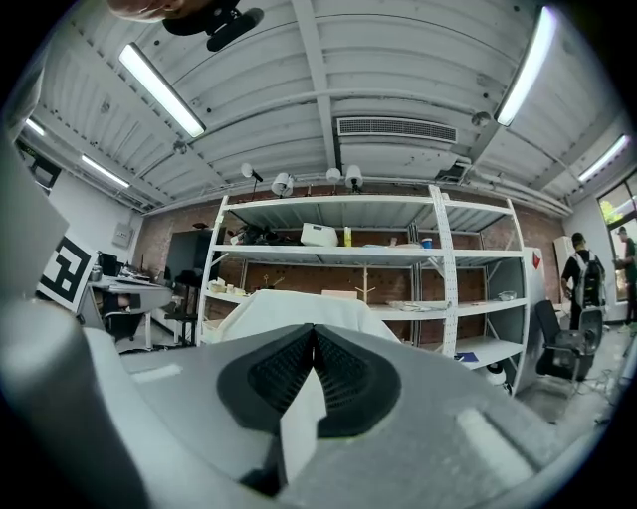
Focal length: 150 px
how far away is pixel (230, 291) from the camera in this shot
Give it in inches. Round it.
around 46in

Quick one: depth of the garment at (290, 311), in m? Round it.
around 0.30m

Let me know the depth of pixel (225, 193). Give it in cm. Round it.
around 216cm

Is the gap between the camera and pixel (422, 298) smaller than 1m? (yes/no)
no

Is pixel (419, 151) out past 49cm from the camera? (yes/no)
yes

